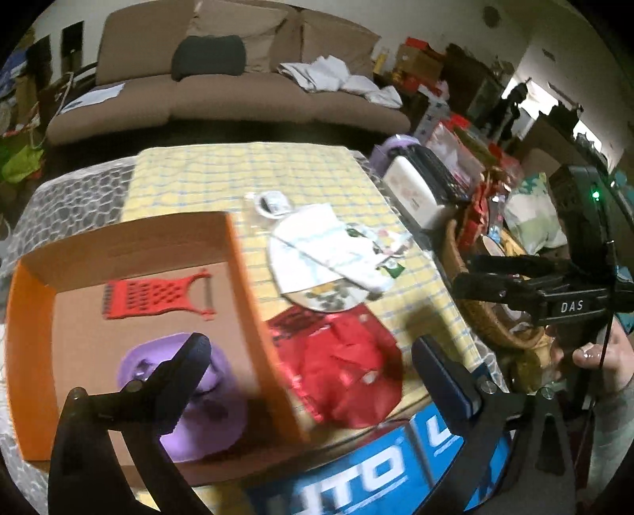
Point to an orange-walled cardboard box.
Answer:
(241, 273)

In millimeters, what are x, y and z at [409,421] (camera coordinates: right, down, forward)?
(106, 171, 211)

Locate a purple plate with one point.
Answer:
(206, 420)

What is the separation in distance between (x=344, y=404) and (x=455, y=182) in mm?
481

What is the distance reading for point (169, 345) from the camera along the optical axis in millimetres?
230

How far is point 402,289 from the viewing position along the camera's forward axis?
397 millimetres

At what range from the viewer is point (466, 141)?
0.48 m

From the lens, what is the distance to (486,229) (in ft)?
1.43

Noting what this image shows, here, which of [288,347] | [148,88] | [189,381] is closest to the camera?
[189,381]

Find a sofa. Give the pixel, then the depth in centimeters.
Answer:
(197, 87), 77.5 centimeters

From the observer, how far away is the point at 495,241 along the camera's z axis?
0.41m

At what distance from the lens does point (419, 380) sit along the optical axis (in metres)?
0.30

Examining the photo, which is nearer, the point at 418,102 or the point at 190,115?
the point at 190,115

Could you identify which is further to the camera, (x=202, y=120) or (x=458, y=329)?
(x=202, y=120)

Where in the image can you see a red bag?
(340,368)

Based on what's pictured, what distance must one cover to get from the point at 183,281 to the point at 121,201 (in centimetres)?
24.0

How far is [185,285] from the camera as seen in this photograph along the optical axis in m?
0.28

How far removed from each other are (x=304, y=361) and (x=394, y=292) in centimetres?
20.2

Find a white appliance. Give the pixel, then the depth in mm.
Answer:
(412, 194), 503 mm

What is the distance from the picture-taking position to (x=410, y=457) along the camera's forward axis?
184 millimetres

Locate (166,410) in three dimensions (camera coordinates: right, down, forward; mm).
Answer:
(-51, 51, 63)

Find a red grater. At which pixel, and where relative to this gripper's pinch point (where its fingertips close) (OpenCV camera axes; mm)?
(155, 297), offset (-196, 7, 129)

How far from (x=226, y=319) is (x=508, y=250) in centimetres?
68.6
